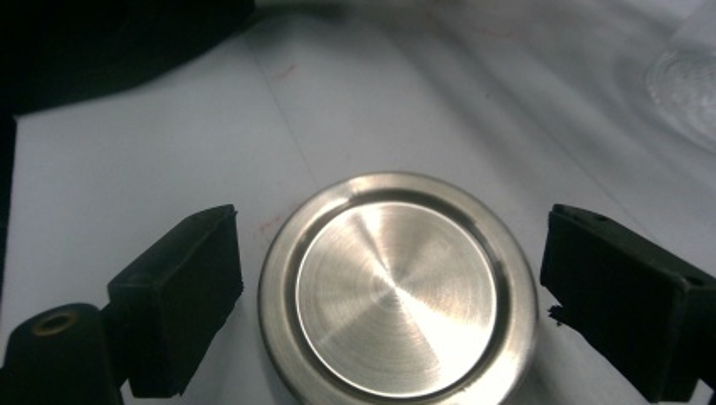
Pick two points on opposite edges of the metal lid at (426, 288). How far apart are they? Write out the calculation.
True span ≈ 6.6 cm
Opposite edges: (260, 288), (532, 288)
Span in the image = 532 - 260 = 272 px
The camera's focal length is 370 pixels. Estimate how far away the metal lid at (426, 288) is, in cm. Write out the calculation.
Distance = focal length · true span / span in the image = 370 · 6.6 / 272 = 9.0 cm
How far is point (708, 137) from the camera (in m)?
0.140
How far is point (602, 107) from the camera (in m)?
0.151
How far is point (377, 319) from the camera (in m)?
0.092
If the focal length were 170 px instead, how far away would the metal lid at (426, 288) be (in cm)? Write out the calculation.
Distance = focal length · true span / span in the image = 170 · 6.6 / 272 = 4.1 cm
